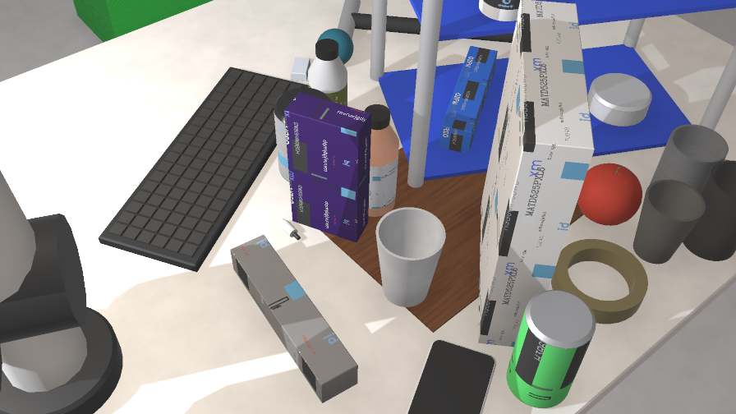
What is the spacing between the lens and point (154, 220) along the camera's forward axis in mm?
920

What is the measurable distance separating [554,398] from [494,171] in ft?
0.823

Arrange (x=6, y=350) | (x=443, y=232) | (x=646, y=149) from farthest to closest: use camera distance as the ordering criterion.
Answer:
(x=646, y=149) → (x=443, y=232) → (x=6, y=350)

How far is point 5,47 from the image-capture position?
2.453 meters

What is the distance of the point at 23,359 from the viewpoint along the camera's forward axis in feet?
2.290

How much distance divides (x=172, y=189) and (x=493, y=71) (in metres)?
0.496

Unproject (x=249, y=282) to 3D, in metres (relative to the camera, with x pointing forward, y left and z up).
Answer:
(0.848, 0.133, -0.085)

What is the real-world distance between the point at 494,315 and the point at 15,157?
0.668 meters

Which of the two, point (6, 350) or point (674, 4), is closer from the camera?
point (6, 350)

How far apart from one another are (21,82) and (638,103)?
890 millimetres

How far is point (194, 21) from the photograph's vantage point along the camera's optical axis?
4.055ft

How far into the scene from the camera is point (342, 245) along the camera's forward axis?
3.013 ft

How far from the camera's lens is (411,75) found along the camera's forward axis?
3.730 feet

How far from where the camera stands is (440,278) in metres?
0.887

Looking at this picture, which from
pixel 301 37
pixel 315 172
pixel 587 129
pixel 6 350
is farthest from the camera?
pixel 301 37

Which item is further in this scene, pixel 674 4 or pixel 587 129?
pixel 674 4

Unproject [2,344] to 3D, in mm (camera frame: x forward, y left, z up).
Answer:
(678, 327, -123)

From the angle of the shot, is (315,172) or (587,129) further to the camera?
(315,172)

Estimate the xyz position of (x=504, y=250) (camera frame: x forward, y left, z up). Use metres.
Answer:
(0.709, -0.128, -0.040)

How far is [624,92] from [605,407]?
832mm

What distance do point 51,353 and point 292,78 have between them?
1.863ft

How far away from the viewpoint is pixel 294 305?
81.4 centimetres

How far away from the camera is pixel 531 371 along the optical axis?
0.736 meters
